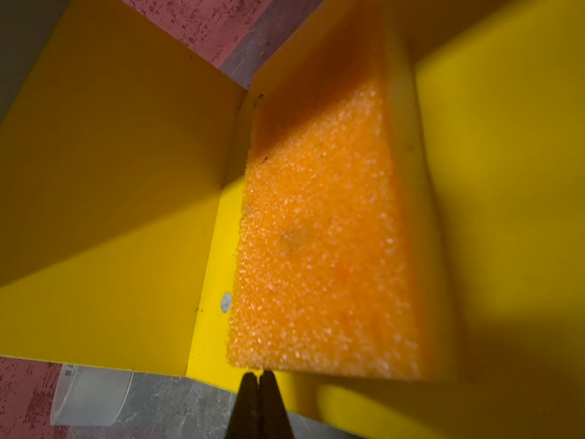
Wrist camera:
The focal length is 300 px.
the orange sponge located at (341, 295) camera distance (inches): 3
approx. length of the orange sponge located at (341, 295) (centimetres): 11
